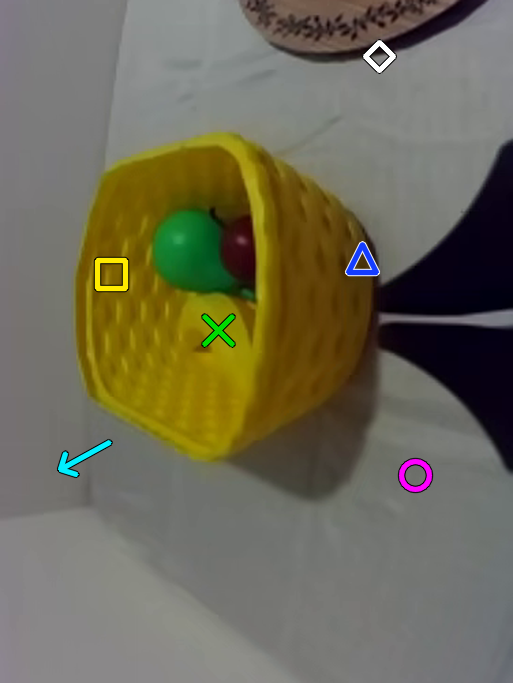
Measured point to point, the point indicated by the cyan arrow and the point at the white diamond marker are 0.641 meters apart.
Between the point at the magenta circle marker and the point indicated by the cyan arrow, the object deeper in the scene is the point indicated by the cyan arrow.
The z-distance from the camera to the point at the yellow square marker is 0.440 meters.
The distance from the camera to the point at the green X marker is 0.398 meters.
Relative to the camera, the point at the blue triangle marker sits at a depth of 0.320 meters.
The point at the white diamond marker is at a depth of 0.314 meters.
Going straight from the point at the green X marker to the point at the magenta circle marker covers 0.178 meters.
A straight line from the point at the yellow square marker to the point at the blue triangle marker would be 0.225 meters long.
